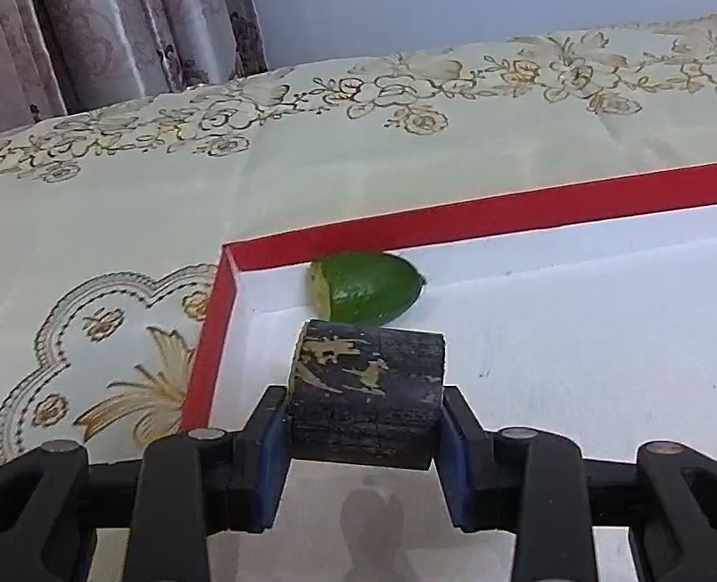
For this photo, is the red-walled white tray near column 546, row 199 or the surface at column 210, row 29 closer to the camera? the red-walled white tray near column 546, row 199
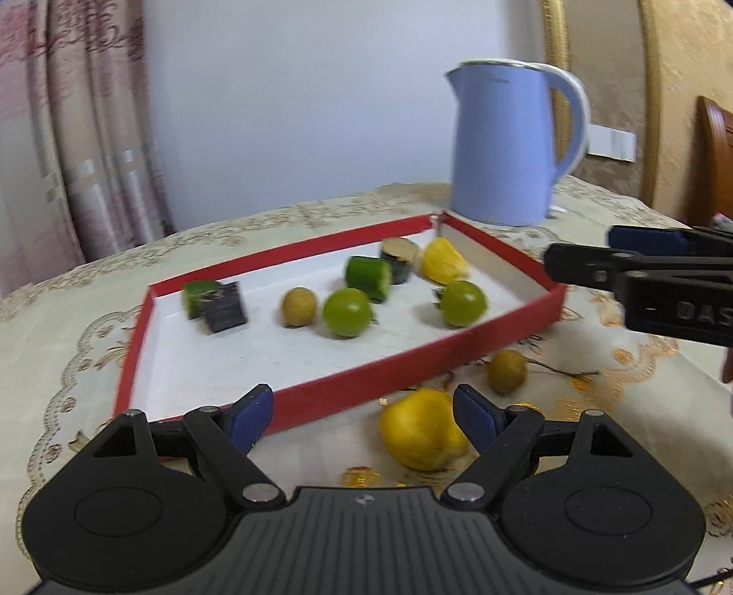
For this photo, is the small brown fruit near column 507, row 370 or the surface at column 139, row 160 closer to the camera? the small brown fruit near column 507, row 370
